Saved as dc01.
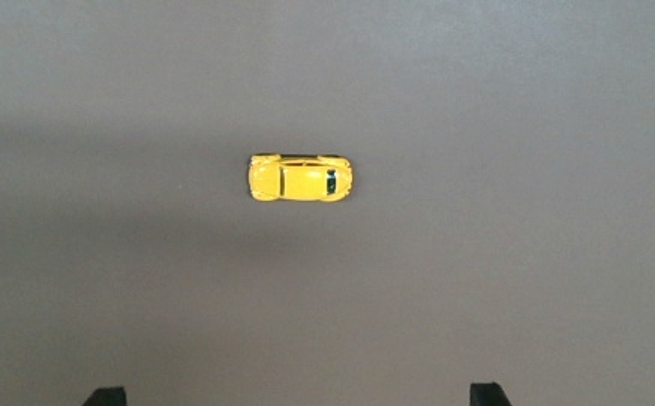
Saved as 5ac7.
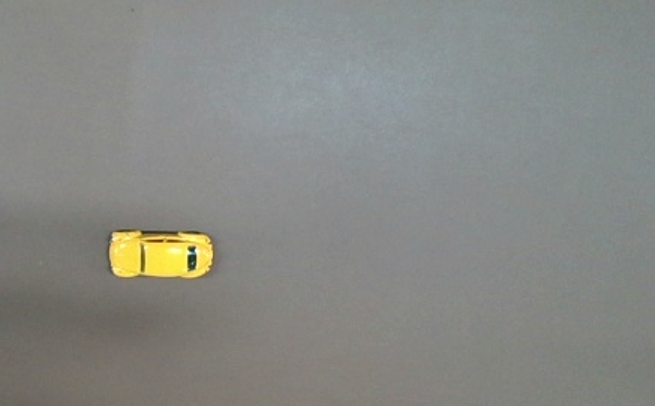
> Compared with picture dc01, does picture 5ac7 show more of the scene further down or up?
up
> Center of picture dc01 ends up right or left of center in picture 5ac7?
left
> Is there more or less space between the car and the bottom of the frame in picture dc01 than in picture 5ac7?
more
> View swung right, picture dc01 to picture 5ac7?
yes
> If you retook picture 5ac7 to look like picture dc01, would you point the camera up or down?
down
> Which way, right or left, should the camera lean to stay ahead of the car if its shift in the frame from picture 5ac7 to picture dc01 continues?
right
